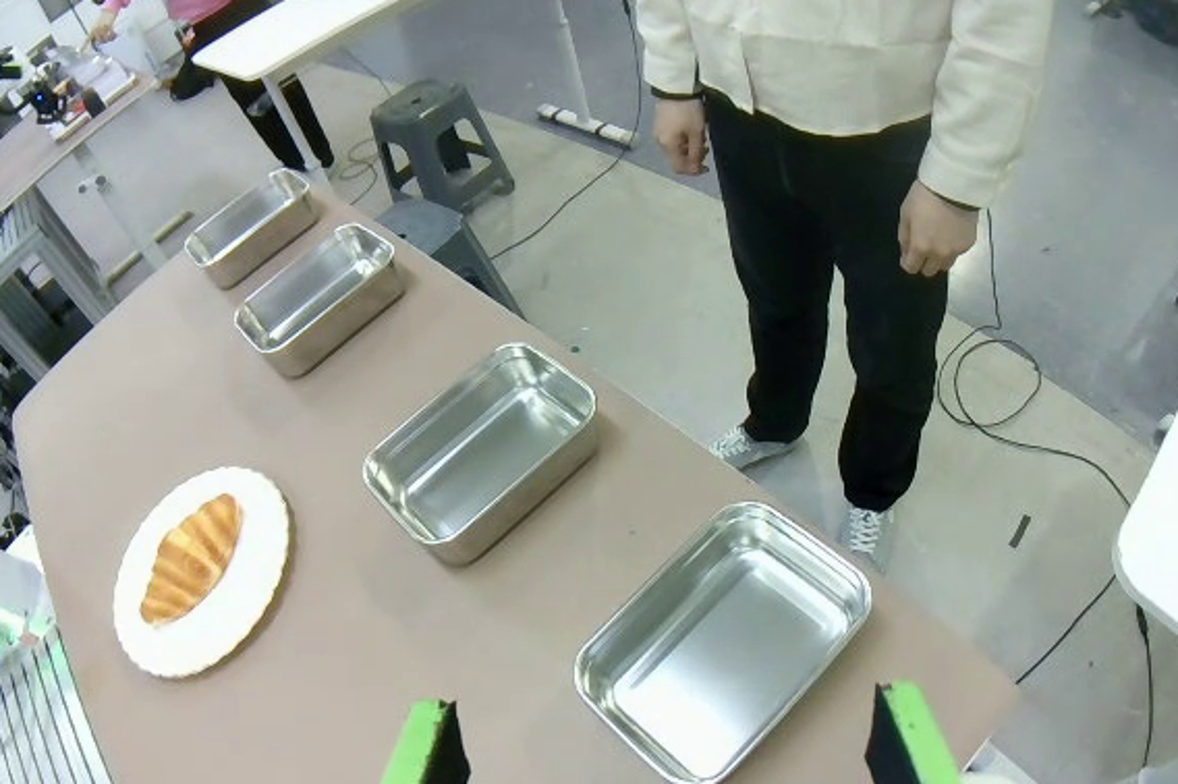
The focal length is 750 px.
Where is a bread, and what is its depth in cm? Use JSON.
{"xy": [189, 556], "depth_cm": 60.9}
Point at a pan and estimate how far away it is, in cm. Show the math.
Location: (722, 641)
Edge pixels: (627, 741), (820, 541)
Size in pixels = √((820 − 627)² + (741 − 541)²) = 278 px
Actual size ≈ 18.8 cm
Distance = focal length × actual size ÷ size in pixels = 750 × 18.8 ÷ 278 = 50.7 cm
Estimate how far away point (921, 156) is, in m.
0.772
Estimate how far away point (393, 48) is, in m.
3.385
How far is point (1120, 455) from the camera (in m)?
1.490
